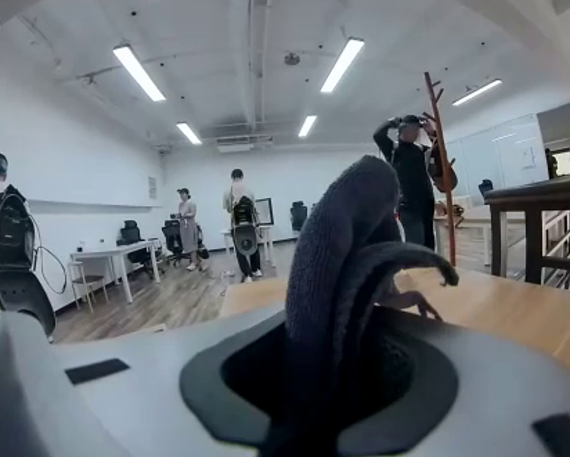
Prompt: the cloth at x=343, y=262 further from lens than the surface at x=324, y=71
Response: No

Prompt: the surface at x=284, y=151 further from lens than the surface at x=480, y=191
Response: Yes

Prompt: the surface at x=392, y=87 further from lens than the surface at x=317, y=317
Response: Yes

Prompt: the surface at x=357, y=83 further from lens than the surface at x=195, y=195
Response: No

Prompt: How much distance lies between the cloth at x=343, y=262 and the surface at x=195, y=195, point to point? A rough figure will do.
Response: 6.2 metres

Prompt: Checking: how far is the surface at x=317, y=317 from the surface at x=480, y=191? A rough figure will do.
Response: 5.6 metres

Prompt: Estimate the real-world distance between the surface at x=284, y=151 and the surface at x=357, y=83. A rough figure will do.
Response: 2.7 metres

